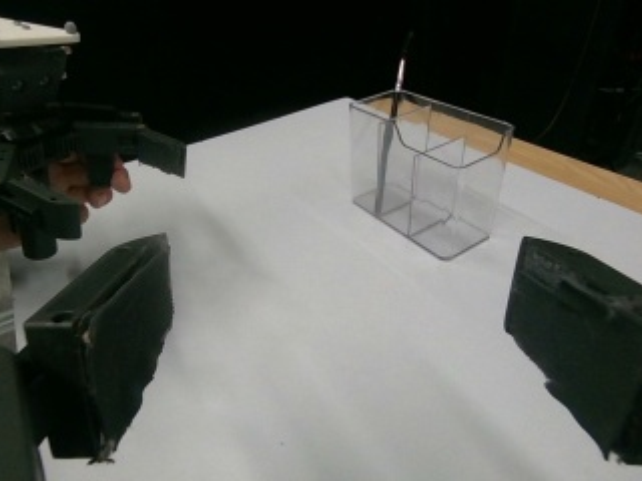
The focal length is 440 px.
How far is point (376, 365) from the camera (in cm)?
28.2
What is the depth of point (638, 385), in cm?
6.1
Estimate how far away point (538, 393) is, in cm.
25.5
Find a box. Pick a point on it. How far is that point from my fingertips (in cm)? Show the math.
Where the fingertips would meet: at (330, 265), depth ≈ 11.2 cm
Box: at (426, 205), depth ≈ 34.9 cm
Ahead = object depth − fingertip depth = 34.9 − 11.2 = 23.7 cm
Right of the fingertips ≈ 9.5 cm
Down from the fingertips ≈ -3.4 cm
Distance = √(ahead² + right² + down²) = √(23.7² + 9.5² + (-3.4)²) = 25.8 cm
